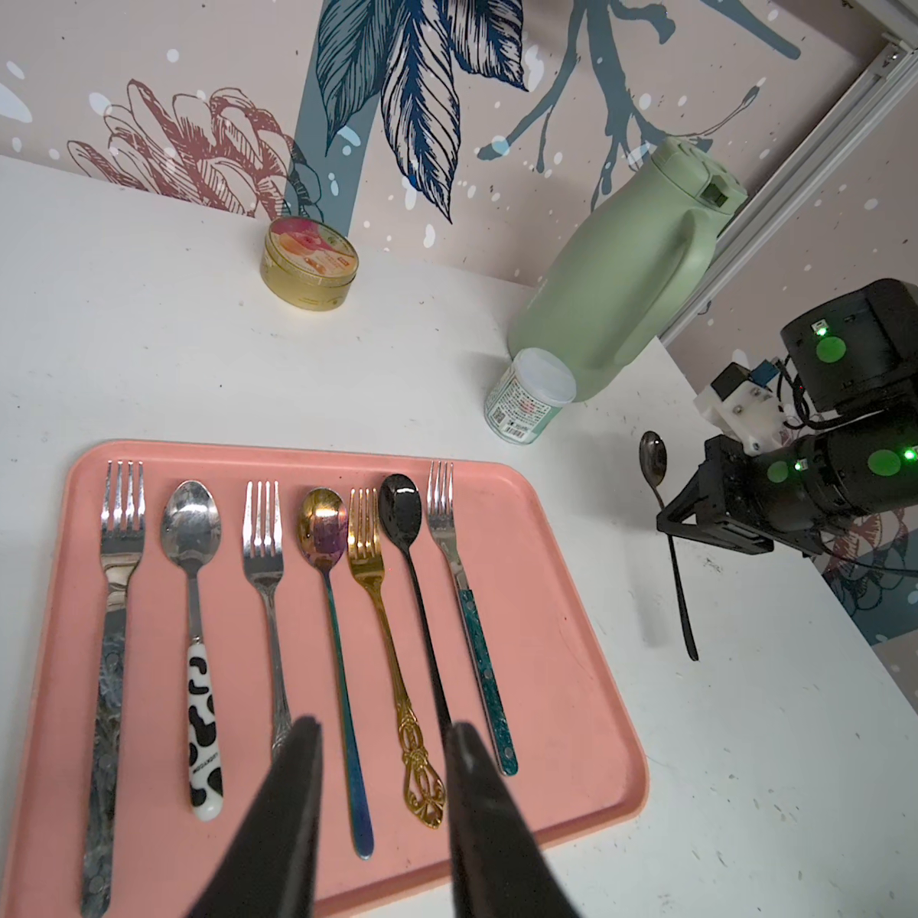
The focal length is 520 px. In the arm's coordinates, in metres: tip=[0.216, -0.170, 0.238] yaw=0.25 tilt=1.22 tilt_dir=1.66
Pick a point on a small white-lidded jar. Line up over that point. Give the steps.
Small white-lidded jar: pixel (533, 390)
Spot straight below the gripper: (211, 859)
Gap right in the image ≈ 0.216 m
Gap up in the image ≈ 0.336 m
Image right, in the arm's axes = (cos(yaw), sin(yaw)) = (cos(0.25), sin(0.25)) = (0.969, 0.247)
Image up, in the arm's axes = (-sin(yaw), cos(yaw)) = (-0.247, 0.969)
Move = gap right × image right + gap up × image up = 0.216 × (0.969, 0.247) + 0.336 × (-0.247, 0.969) = (0.126, 0.379) m
New position = tip + move = (0.216, -0.170) + (0.126, 0.379) = (0.342, 0.209) m
Length of the move = √(0.126² + 0.379²) = 0.399 m
Already lined up (within 0.02 m)? 0.399 ≥ 0.02, so no
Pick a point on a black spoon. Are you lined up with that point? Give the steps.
Black spoon: pixel (401, 505)
Spot straight below the gripper: (211, 859)
Gap right in the image ≈ 0.096 m
Gap up in the image ≈ 0.210 m
Image right, in the arm's axes = (cos(yaw), sin(yaw)) = (cos(0.25), sin(0.25)) = (0.969, 0.247)
Image up, in the arm's axes = (-sin(yaw), cos(yaw)) = (-0.247, 0.969)
Move = gap right × image right + gap up × image up = 0.096 × (0.969, 0.247) + 0.210 × (-0.247, 0.969) = (0.041, 0.227) m
New position = tip + move = (0.216, -0.170) + (0.041, 0.227) = (0.257, 0.057) m
Length of the move = √(0.041² + 0.227²) = 0.231 m
Lined up (within 0.02 m)? 0.231 ≥ 0.02, so no
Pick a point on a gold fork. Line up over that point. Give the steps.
Gold fork: pixel (365, 552)
Spot straight below the gripper: (211, 859)
Gap right in the image ≈ 0.074 m
Gap up in the image ≈ 0.175 m
Image right, in the arm's axes = (cos(yaw), sin(yaw)) = (cos(0.25), sin(0.25)) = (0.969, 0.247)
Image up, in the arm's axes = (-sin(yaw), cos(yaw)) = (-0.247, 0.969)
Move = gap right × image right + gap up × image up = 0.074 × (0.969, 0.247) + 0.175 × (-0.247, 0.969) = (0.028, 0.188) m
New position = tip + move = (0.216, -0.170) + (0.028, 0.188) = (0.244, 0.018) m
Length of the move = √(0.028² + 0.188²) = 0.190 m
Already lined up (within 0.02 m)? 0.190 ≥ 0.02, so no
